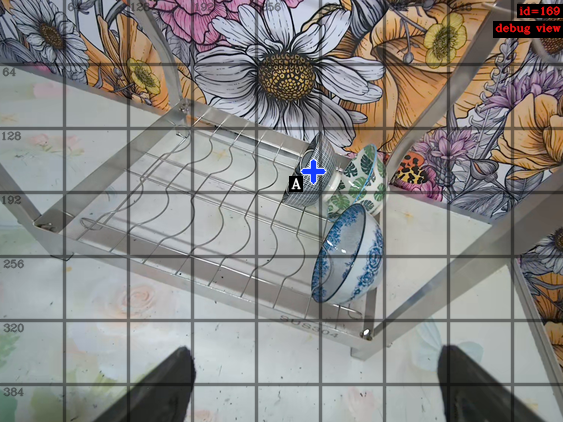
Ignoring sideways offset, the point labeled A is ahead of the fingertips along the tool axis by 259 mm.
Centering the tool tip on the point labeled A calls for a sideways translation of 1 mm to the left.
